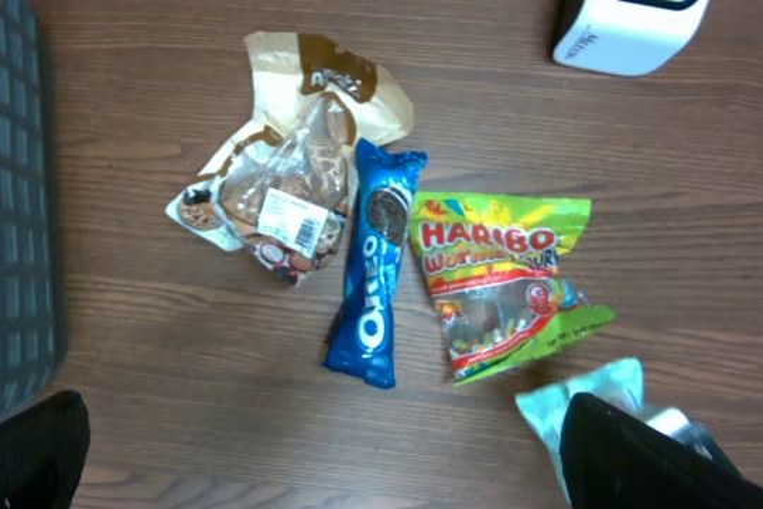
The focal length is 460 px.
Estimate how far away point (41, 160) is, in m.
0.361
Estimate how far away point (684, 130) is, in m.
0.404
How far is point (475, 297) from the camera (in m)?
0.369
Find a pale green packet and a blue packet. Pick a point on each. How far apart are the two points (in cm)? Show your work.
Pale green packet: at (622, 373), depth ≈ 34.4 cm
Blue packet: at (359, 358), depth ≈ 35.6 cm
Offset in the image plane ≈ 19.8 cm
Depth offset = 35.6 − 34.4 = 1.2 cm
Straight-line distance = √(offset in the image plane² + depth offset²) = √(19.8² + 1.2²) = 19.8 cm
